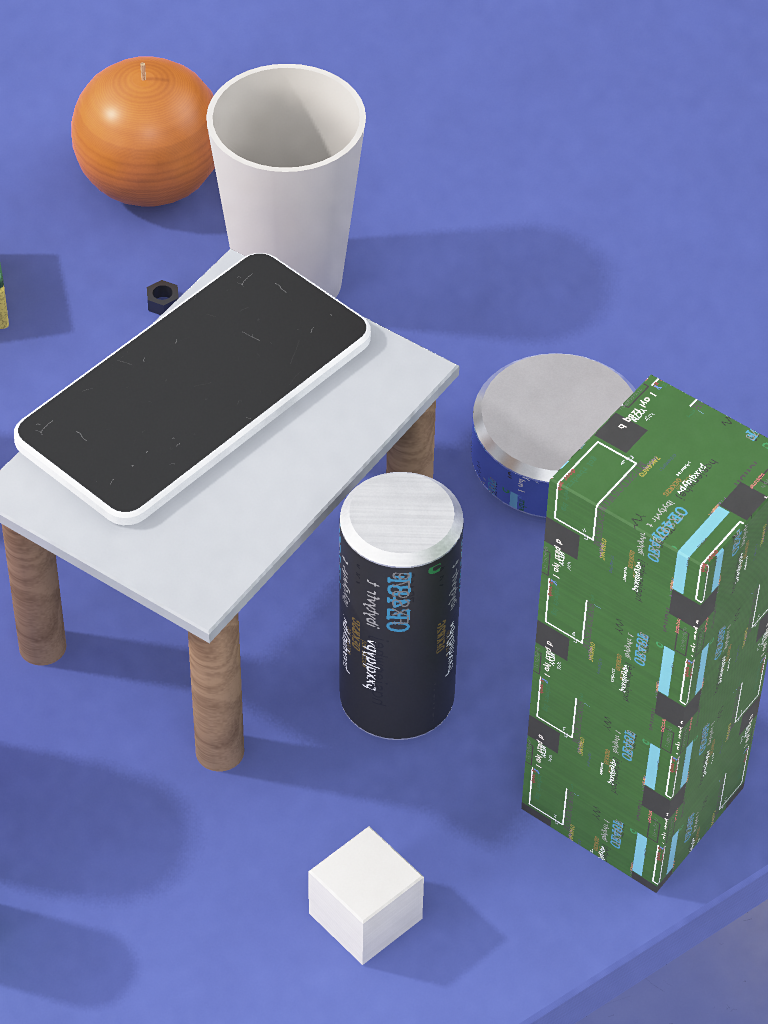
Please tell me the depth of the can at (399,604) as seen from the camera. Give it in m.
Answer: 1.24
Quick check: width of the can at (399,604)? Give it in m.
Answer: 0.05
